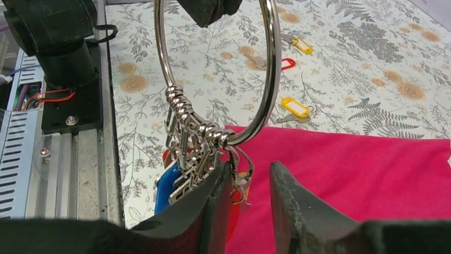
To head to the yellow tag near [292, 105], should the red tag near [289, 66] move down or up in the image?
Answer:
down
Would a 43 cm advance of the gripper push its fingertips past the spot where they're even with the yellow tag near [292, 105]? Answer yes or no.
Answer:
yes
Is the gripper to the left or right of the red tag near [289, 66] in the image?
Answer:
left
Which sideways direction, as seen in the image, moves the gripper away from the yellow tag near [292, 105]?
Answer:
left
